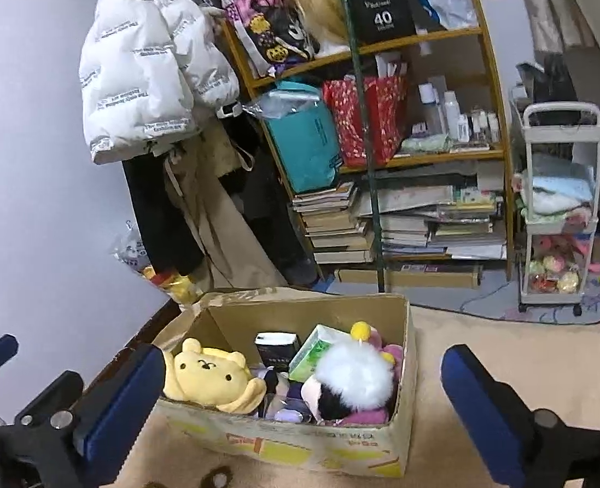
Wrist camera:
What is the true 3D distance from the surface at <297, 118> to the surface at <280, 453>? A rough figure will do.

32 inches

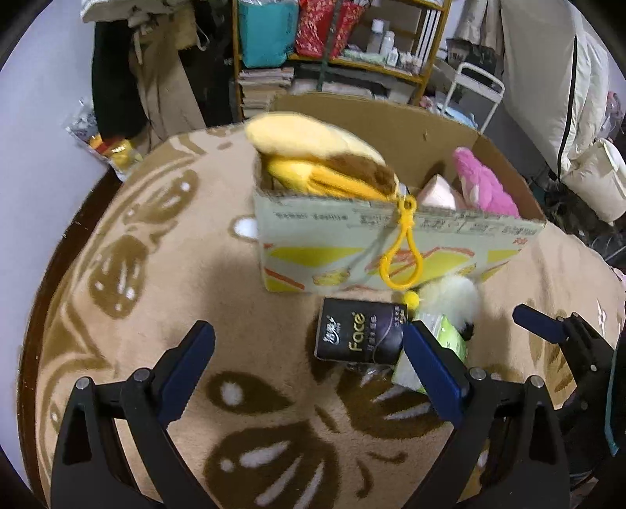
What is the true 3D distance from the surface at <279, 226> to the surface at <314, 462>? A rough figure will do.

7 inches

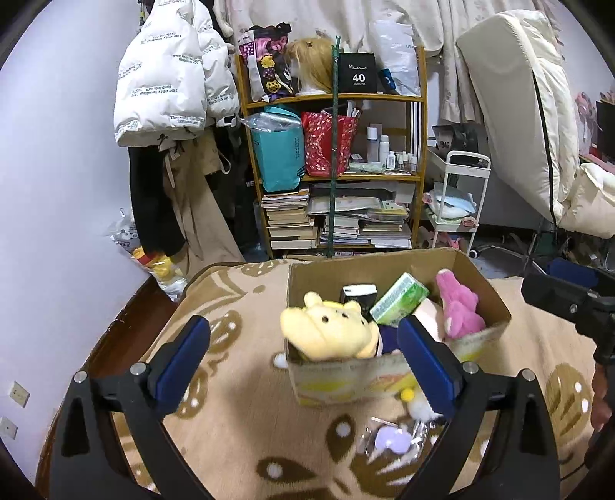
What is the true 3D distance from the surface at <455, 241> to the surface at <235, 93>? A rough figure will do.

50 inches

